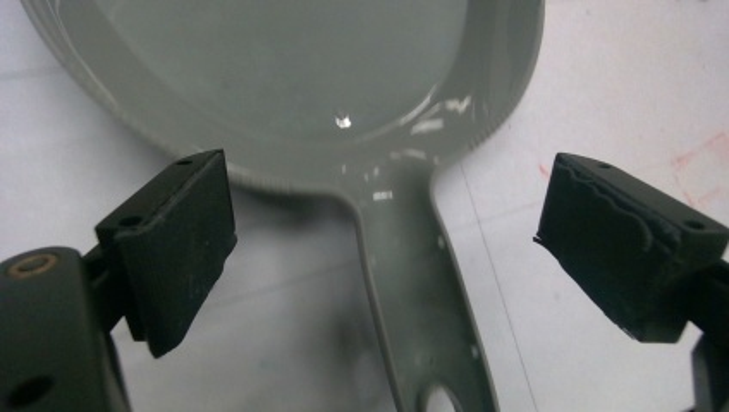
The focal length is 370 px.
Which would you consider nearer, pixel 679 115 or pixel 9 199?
pixel 9 199

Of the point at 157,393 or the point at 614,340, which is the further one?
the point at 614,340

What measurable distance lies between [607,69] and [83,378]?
8.82 inches

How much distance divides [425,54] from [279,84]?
6.5cm

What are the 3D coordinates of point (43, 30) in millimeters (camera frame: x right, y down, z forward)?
(-108, -60, 125)

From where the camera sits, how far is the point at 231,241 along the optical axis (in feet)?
0.305

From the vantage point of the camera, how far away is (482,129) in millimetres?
161

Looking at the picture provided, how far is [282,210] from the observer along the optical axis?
0.137m

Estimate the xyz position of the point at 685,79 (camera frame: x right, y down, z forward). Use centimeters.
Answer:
(16.7, -6.6, 19.3)

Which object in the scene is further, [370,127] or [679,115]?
[679,115]

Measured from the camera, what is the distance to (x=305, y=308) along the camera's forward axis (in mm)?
134

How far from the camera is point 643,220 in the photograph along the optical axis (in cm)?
6.9

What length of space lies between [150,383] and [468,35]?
0.183 m

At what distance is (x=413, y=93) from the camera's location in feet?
0.516

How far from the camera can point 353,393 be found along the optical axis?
0.438ft

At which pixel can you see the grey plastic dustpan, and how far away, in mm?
(284, 78), 145 mm

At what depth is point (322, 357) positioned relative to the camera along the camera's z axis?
0.435 ft

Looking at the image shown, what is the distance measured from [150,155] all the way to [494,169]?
5.28 inches
